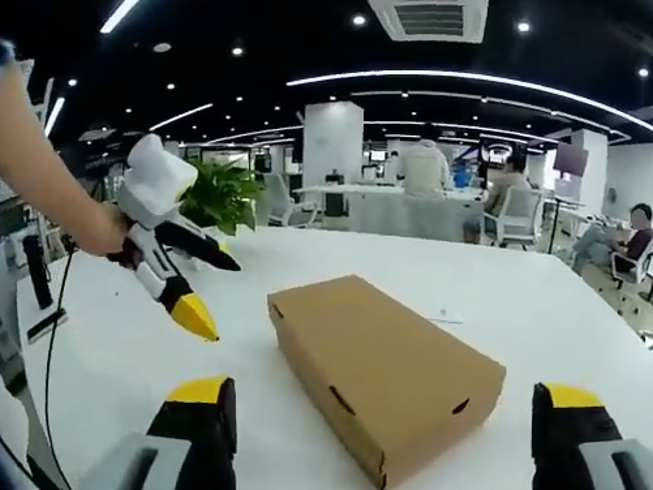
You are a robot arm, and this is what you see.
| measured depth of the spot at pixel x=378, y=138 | 591 cm. |
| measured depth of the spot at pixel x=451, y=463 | 19 cm. |
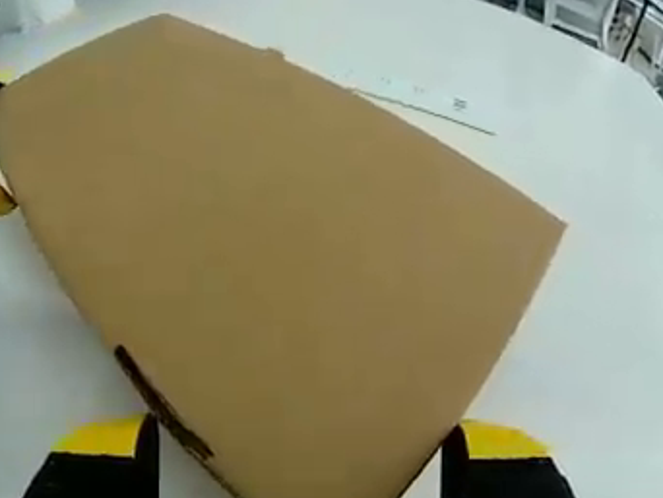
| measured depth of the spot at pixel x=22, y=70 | 37 cm. |
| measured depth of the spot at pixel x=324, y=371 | 11 cm. |
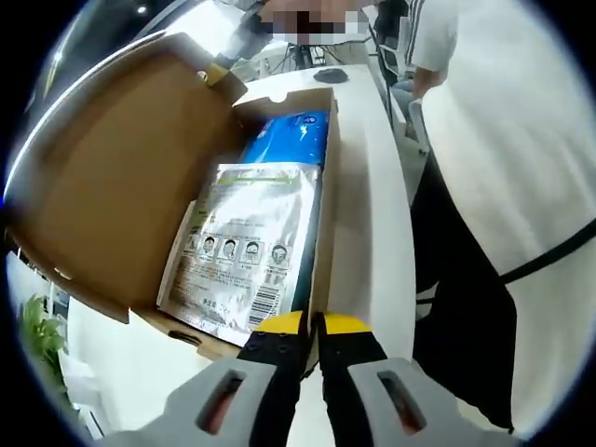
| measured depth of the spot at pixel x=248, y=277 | 14 cm. |
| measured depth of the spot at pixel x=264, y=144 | 21 cm. |
